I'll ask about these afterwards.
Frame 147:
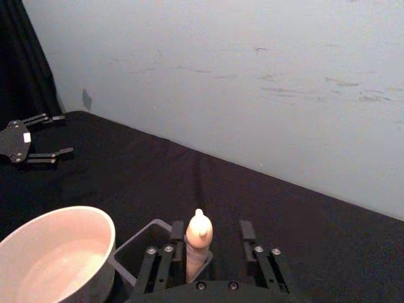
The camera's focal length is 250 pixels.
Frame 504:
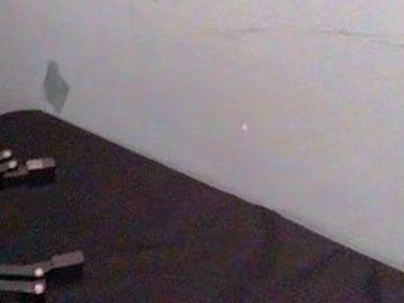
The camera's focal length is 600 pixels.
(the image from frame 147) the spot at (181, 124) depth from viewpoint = 56.2 centimetres.
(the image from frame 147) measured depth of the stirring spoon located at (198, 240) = 15.3 centimetres.
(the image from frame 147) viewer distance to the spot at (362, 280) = 27.8 centimetres.
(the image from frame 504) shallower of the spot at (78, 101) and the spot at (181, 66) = The spot at (181, 66).
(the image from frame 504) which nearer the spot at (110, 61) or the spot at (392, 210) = The spot at (392, 210).
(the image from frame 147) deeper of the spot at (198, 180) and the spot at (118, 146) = The spot at (118, 146).
